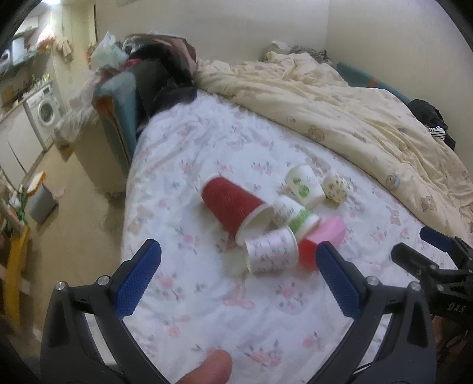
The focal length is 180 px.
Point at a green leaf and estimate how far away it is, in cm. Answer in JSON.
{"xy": [304, 185], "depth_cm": 35.4}
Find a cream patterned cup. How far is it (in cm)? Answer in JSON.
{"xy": [337, 188], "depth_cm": 35.9}
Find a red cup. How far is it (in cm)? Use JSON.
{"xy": [233, 205], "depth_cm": 28.2}
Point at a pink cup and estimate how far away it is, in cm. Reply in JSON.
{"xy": [325, 236], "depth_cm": 26.5}
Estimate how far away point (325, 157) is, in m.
0.480
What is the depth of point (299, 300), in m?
0.246
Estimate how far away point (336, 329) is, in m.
0.197
